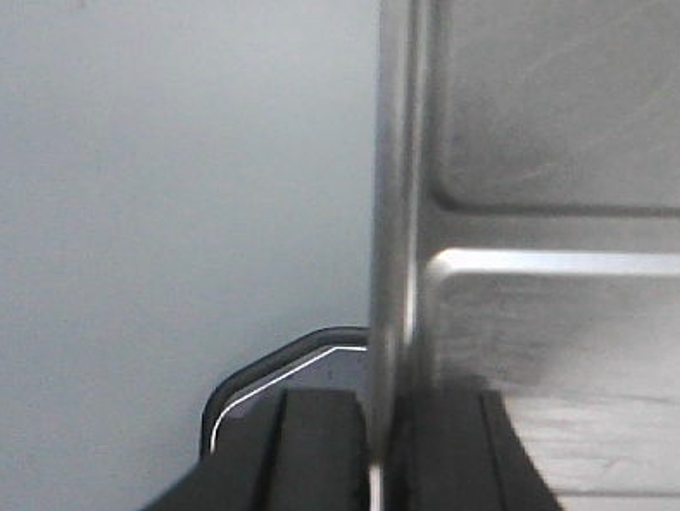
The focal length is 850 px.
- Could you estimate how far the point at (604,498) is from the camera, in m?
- about 0.145m
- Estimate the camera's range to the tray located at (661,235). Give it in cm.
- about 13.1cm
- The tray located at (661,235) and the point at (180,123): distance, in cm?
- about 87.2cm
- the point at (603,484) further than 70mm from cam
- yes
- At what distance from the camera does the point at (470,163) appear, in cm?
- about 12.7cm
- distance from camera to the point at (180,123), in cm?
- about 96.0cm
